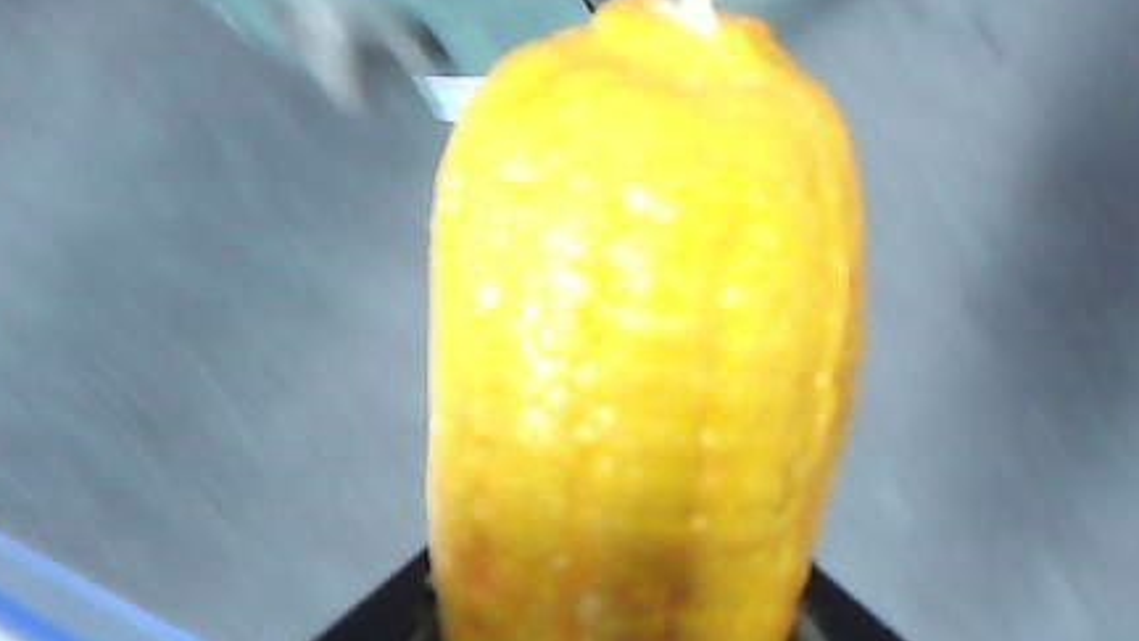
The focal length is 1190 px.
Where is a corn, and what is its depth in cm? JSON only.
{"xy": [644, 217], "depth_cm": 9.3}
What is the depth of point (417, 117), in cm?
35.9
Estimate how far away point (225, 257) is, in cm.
36.4
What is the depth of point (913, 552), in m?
0.326
